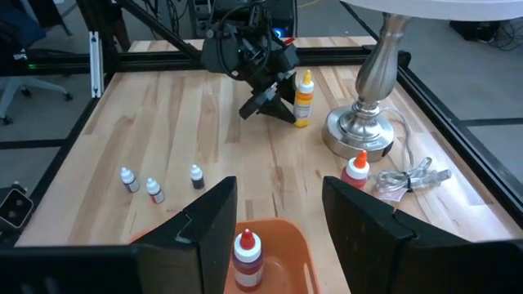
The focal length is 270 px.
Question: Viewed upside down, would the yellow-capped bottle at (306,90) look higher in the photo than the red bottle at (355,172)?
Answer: no

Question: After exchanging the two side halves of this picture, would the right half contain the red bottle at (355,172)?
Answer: no

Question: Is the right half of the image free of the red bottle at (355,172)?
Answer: no

